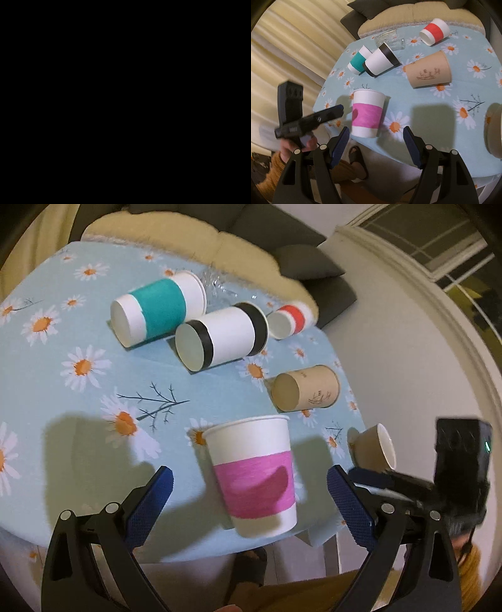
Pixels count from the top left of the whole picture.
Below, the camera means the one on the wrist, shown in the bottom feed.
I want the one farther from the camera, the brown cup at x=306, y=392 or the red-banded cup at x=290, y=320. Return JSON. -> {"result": "red-banded cup"}
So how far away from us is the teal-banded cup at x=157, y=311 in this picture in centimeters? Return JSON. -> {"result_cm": 14.9}
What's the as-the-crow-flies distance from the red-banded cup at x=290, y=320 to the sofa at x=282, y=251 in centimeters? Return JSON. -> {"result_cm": 88.0}
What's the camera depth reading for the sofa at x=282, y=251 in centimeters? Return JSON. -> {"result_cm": 78.4}
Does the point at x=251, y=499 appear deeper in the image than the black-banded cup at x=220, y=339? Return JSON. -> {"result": false}
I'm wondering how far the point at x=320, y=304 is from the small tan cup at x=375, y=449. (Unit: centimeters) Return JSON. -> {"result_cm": 84.2}
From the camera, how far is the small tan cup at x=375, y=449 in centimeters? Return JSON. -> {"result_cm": 29.6}
